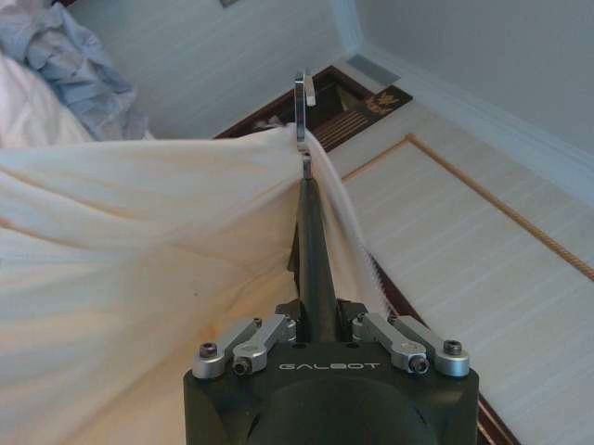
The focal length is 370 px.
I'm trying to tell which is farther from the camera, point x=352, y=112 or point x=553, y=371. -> point x=352, y=112
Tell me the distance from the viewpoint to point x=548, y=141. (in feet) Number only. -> 7.3
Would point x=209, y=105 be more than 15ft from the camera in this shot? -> No.
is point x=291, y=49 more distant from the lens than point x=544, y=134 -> Yes.
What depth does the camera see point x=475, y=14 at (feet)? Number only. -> 7.3
